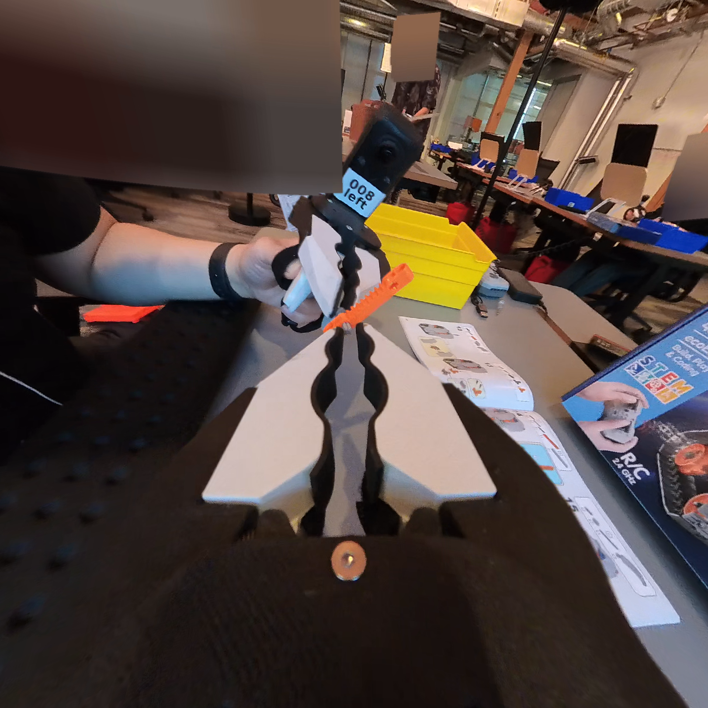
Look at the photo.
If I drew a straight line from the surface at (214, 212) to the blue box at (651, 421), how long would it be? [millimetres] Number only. 3218
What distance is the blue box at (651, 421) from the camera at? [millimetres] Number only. 265
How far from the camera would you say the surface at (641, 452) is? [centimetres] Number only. 26
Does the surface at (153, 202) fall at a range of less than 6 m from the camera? Yes.
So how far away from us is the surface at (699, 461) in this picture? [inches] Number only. 9
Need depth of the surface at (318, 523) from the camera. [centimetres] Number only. 21
